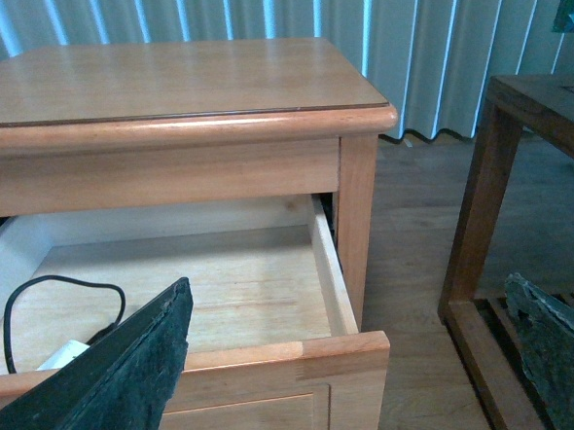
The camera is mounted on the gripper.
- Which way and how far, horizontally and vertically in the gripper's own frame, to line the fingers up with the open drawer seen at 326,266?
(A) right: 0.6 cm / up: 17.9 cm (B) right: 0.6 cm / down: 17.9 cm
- (B) right: 0.6 cm / down: 17.9 cm
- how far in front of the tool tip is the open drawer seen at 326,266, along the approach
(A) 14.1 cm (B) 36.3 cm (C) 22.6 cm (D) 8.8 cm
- (C) 22.6 cm
